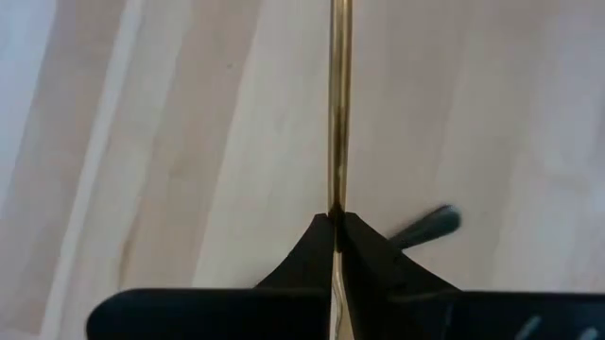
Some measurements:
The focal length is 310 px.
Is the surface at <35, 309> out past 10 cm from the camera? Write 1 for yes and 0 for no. 1
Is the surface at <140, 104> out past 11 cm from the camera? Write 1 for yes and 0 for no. 1
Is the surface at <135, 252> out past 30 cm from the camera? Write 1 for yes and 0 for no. 0
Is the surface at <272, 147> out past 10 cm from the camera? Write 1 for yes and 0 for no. 1
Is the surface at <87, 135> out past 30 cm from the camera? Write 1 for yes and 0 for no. 0
